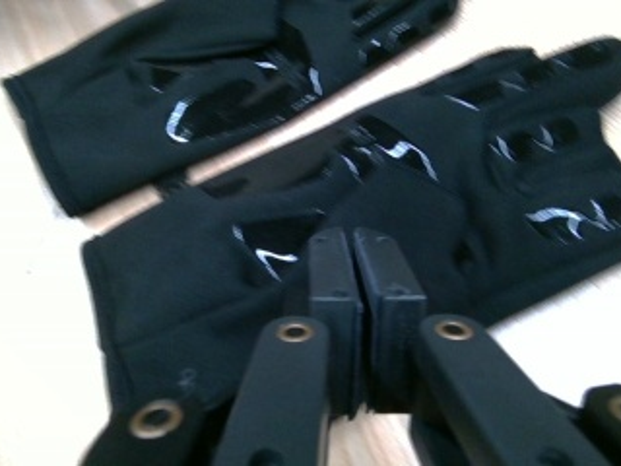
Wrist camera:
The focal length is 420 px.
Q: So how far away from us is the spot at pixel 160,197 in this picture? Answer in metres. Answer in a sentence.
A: The depth of the spot at pixel 160,197 is 0.153 metres.
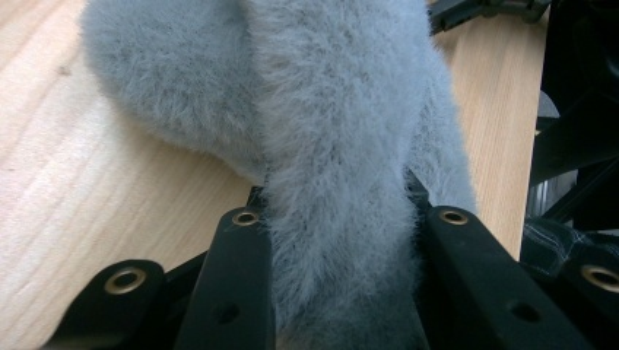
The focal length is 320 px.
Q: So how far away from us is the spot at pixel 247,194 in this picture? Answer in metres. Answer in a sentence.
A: The depth of the spot at pixel 247,194 is 0.132 metres.
